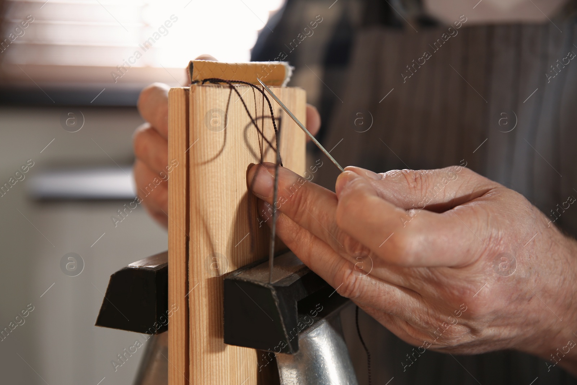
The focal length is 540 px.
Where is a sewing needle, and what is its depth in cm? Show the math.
Location: (300, 126)
Opposite edges: (256, 78), (343, 172)
Size in pixels = sqrt((343 - 256)^2 + (172 - 78)^2) = 128 px
Actual size: about 4.6 cm
Depth = focal length * actual size / size in pixels = 540 * 4.6 / 128 = 19.4 cm
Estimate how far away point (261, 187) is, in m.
0.20
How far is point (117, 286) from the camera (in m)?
0.19
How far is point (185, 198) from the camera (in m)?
0.18
